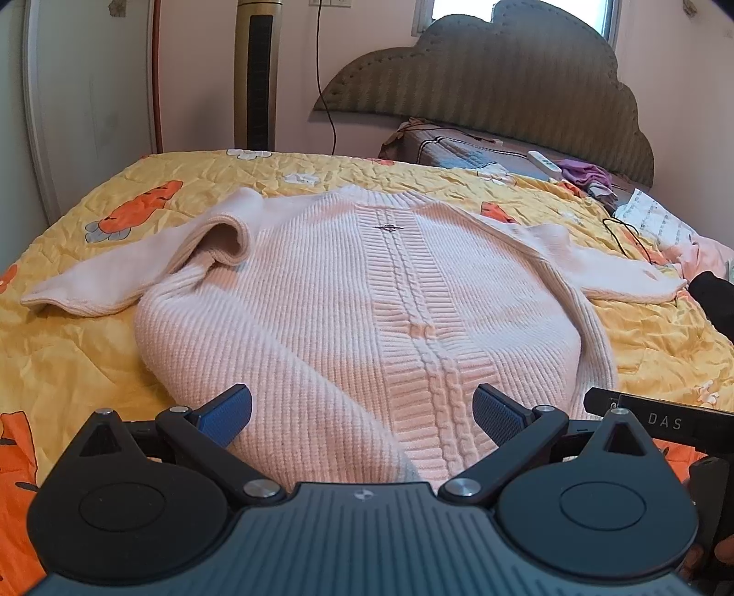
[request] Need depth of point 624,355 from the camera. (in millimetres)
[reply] That's 320 mm.
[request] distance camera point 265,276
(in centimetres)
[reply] Point 265,276 sits about 34 cm away.
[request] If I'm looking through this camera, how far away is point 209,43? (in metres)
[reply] Estimated at 1.02 m.
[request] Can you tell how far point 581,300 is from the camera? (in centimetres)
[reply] Somewhere near 34 cm.
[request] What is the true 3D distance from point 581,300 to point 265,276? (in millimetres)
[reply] Just about 356 mm.
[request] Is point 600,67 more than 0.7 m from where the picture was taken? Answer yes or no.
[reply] yes
